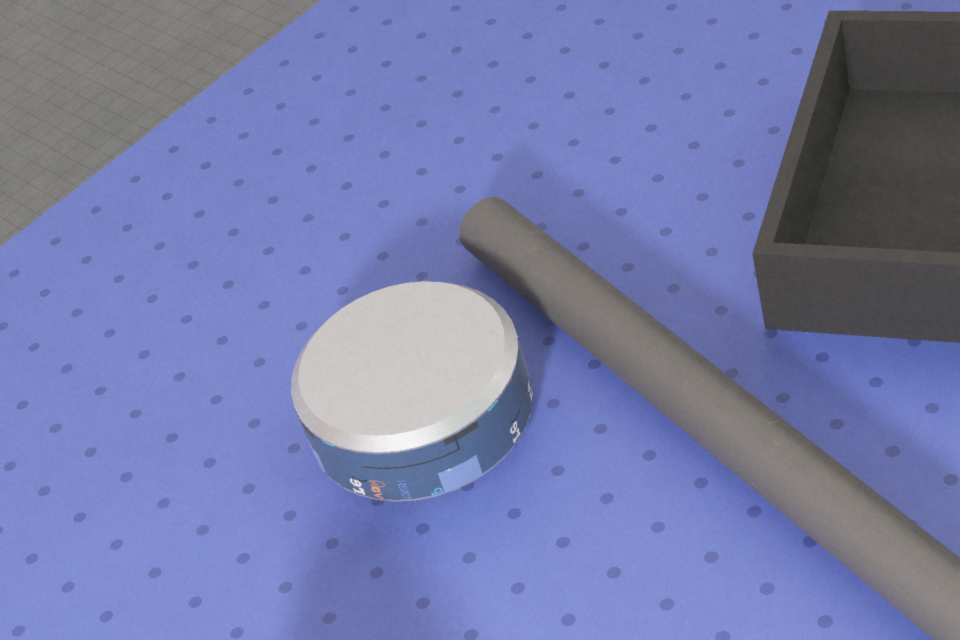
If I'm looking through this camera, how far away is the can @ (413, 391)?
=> Looking through the camera, the can @ (413, 391) is about 689 mm away.
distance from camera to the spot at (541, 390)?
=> The distance from the camera to the spot at (541, 390) comes out to 724 mm.
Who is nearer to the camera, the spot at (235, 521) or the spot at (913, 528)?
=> The spot at (235, 521) and the spot at (913, 528) differ in depth, and the closer of them is the spot at (913, 528).
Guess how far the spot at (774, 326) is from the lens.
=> The spot at (774, 326) appears at a camera distance of 719 mm.
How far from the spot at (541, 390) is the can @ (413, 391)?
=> The distance of the can @ (413, 391) from the spot at (541, 390) is about 59 mm.
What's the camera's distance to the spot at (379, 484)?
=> Measured from the camera, the spot at (379, 484) is 691 mm away.
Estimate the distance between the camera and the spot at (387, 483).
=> The distance between the lens and the spot at (387, 483) is 689 mm.
